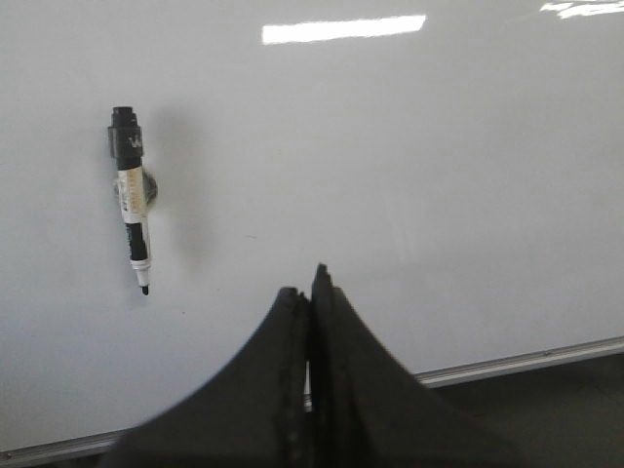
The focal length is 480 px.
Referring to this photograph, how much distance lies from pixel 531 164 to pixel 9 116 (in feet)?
1.325

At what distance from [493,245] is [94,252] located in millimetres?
330

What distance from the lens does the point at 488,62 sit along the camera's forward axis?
1.241 feet

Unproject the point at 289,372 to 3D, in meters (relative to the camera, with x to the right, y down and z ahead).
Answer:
(-0.004, 0.026, 0.079)

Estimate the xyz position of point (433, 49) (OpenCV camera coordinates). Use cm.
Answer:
(9.3, -12.5, 37.0)

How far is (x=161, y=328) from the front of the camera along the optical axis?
395 mm

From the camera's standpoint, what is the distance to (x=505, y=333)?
44.6 cm

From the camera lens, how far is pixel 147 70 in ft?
1.131

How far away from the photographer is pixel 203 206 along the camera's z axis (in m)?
0.374

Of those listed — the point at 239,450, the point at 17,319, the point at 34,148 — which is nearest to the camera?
the point at 239,450

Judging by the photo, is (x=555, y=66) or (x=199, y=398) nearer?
(x=199, y=398)

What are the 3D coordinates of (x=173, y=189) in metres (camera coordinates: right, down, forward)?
(-0.107, -0.017, 0.368)

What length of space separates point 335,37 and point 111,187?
0.662ft

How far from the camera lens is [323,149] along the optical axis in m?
0.377

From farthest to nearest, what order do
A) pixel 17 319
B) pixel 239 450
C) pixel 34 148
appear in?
pixel 17 319 > pixel 34 148 > pixel 239 450

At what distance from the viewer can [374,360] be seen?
82 mm

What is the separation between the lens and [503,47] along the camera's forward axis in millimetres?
377

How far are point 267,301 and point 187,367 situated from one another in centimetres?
8.8

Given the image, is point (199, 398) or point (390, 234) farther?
point (390, 234)

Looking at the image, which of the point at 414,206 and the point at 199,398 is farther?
the point at 414,206

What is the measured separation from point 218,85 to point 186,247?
0.128 meters

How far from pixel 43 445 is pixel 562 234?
0.481 metres

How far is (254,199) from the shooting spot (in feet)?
1.243
